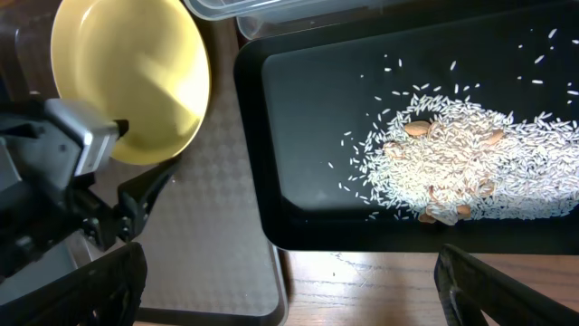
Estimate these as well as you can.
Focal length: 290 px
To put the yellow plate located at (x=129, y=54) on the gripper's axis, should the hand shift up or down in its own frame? Up
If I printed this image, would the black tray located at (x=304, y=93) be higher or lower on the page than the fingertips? Higher
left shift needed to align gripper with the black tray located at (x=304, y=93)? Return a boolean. False
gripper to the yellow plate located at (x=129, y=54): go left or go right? Left
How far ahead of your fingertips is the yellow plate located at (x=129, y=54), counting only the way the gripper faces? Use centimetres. Approx. 24.6 centimetres
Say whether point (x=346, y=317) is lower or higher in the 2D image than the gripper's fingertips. Lower
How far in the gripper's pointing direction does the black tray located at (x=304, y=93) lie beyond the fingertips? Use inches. Approx. 7.8 inches
